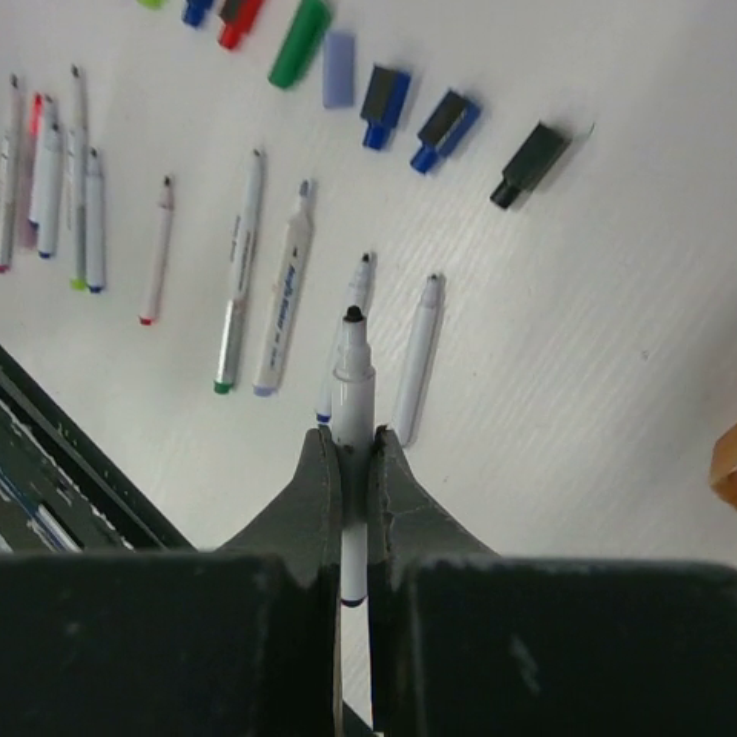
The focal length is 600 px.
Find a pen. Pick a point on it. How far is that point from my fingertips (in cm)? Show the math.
Where the fingertips would meet: pixel (359, 438), depth ≈ 14.9 cm
Pen: pixel (246, 229), depth ≈ 30.4 cm
Forward = object depth − fingertip depth = 30.4 − 14.9 = 15.5 cm
Right of the fingertips ≈ -5.9 cm
Down from the fingertips ≈ -8.8 cm
Total distance = √(forward² + right² + down²) = √(15.5² + (-5.9)² + (-8.8)²) = 18.8 cm
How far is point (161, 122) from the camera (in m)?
0.329
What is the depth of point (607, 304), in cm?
22.7
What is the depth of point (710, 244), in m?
0.206
